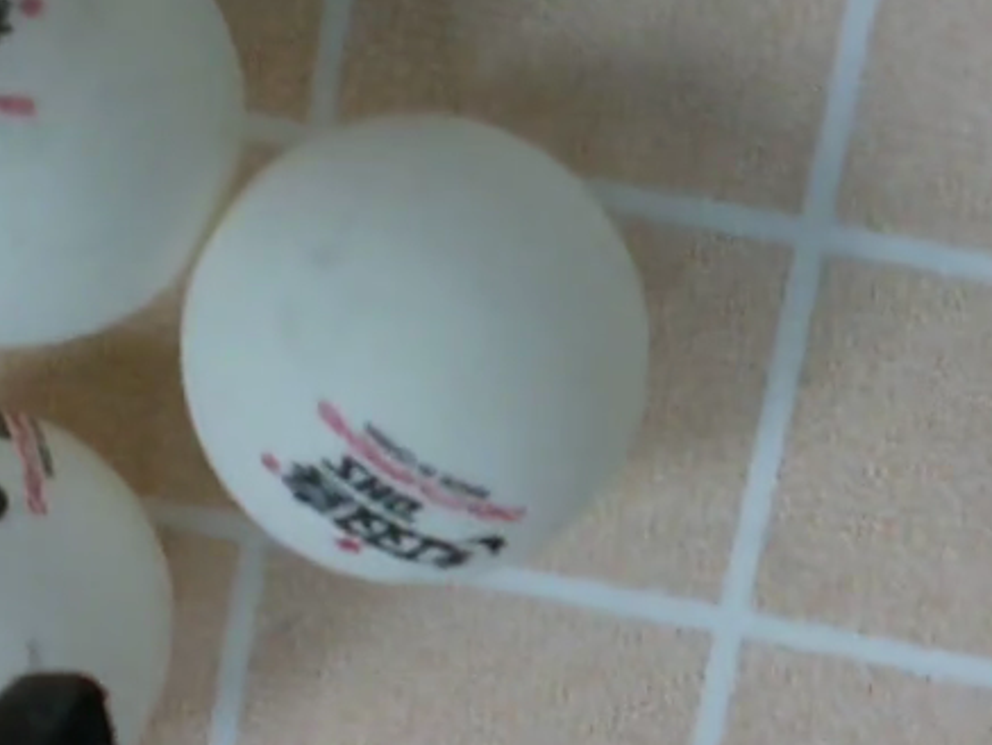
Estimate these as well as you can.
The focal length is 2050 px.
Question: How far should the jaws open to grab the ball at 418,289? Use centimetres.
Answer: 3.7

Question: What distance separates the ball at 418,289 from the camera? Use centimetres.
Answer: 15.6

